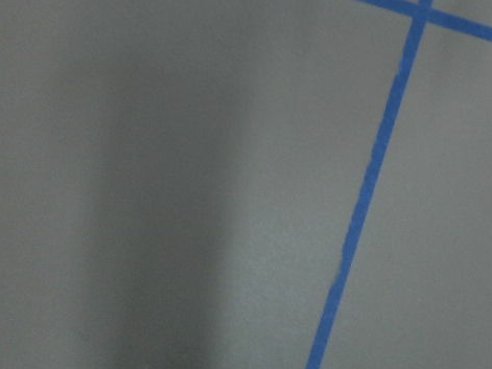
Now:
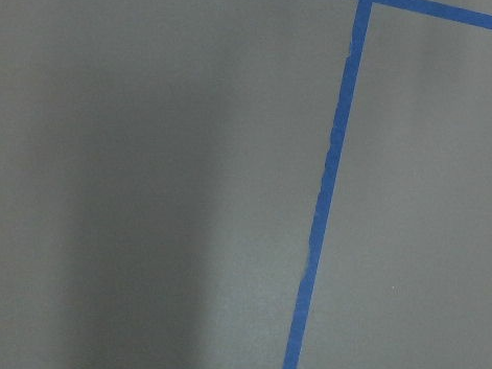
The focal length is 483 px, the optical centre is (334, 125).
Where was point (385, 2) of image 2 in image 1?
[440, 23]
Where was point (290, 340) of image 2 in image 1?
[316, 340]
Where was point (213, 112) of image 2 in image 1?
[262, 117]
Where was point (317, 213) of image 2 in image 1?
[352, 223]
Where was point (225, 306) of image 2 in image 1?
[257, 303]
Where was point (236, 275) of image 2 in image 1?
[271, 274]
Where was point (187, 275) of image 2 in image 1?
[224, 270]
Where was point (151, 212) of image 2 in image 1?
[196, 208]
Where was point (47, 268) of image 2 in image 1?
[94, 251]
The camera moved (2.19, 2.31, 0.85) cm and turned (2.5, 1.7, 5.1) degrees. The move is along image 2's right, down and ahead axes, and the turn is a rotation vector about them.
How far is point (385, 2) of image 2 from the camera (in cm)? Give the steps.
Same point in image 1: (440, 23)
Lens distortion: small
Corrected for the turn = (440, 23) rotated by (-2.5, -1.7, -5.1) degrees = (416, 37)
Parallax in y = 37 - 2 = 35 px
Pixels from centre = 37 - 125 = -88 px
Depth = (focal length · move down - pixels from centre · move ahead) / parallax = (483 · 2.31 - (-88) · 0.85) / 35 = (1115.73 - (-74.8)) / 35 = 1190.53 / 35 = 34.0 cm
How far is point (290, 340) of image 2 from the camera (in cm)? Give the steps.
Same point in image 1: (316, 340)
Lens distortion: small
Corrected for the turn = (316, 340) rotated by (-2.5, -1.7, -5.1) degrees = (322, 367)
Parallax in x = 322 - 290 = 32 px
Pixels from centre = 322 - 334 = -12 px
Depth = (focal length · move right - pixels from centre · move ahead) / parallax = (483 · 2.19 - (-12) · 0.85) / 32 = (1057.77 - (-10.2)) / 32 = 1067.97 / 32 = 33.4 cm
